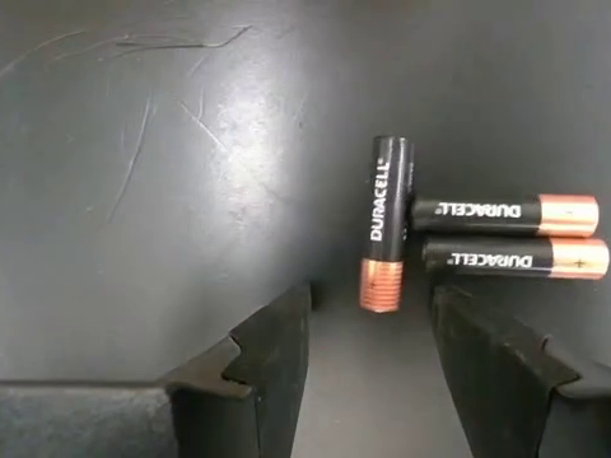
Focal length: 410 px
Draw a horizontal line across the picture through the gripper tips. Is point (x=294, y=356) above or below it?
Below
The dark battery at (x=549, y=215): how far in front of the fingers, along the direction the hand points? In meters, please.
Around 0.009 meters
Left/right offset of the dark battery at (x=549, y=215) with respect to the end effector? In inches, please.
Right 1.9 inches
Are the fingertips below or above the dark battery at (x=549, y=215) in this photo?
Below
